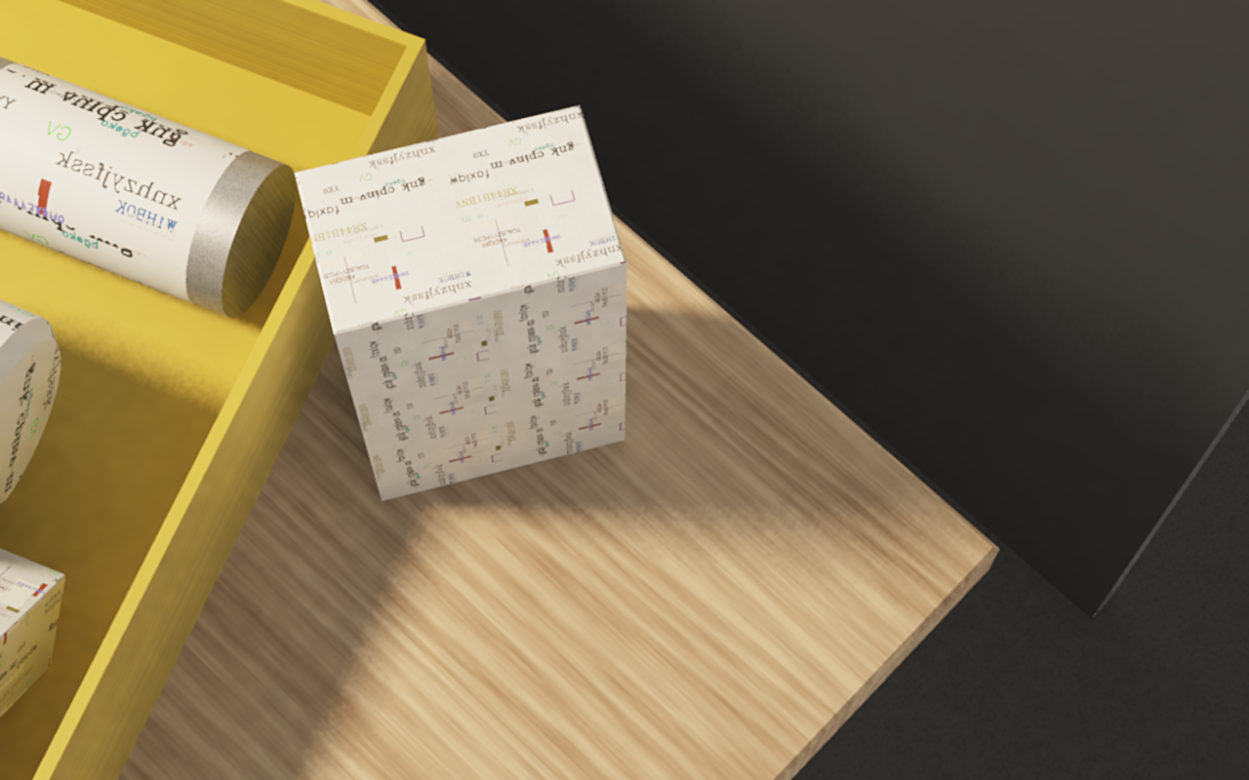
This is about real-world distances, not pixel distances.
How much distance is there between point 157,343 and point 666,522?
0.699 feet

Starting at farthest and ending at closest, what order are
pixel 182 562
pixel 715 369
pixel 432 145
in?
1. pixel 715 369
2. pixel 182 562
3. pixel 432 145

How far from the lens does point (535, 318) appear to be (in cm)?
77.1

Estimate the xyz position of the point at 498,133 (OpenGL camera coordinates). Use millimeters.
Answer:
(-42, 85, -767)

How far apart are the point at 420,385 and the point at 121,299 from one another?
182mm

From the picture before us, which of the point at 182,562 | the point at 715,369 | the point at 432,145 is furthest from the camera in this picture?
the point at 715,369

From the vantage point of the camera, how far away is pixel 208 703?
86.3 cm

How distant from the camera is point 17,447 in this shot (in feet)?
2.789

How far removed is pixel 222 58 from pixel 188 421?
160 mm

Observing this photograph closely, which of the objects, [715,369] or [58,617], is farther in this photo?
[715,369]

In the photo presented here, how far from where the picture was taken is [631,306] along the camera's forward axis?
0.923m

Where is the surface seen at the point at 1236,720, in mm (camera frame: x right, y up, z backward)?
(418, -225, -1582)

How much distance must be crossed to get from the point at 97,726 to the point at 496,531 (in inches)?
6.67

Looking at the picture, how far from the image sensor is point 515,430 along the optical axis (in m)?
0.861

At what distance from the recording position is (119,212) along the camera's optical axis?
2.857 ft

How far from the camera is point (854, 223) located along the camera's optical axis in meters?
1.428

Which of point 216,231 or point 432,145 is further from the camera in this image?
point 216,231

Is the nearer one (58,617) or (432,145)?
(432,145)

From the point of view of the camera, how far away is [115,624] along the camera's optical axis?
0.796 m

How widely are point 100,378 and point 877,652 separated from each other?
0.320 meters

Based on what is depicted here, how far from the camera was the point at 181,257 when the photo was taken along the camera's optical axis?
87.0 cm

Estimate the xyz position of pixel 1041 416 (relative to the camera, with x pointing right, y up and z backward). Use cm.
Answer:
(25.7, -1.7, -142.7)

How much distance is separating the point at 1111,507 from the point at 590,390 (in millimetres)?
685
